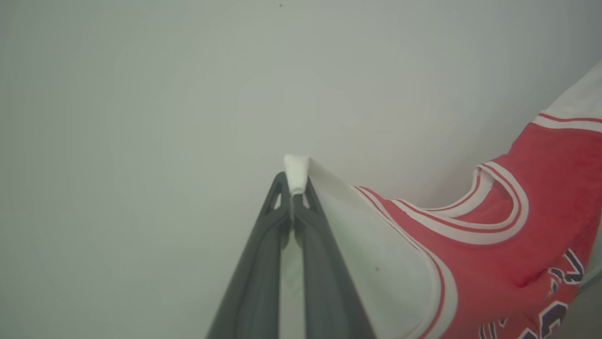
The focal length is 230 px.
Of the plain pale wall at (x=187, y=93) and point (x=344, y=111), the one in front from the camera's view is the plain pale wall at (x=187, y=93).
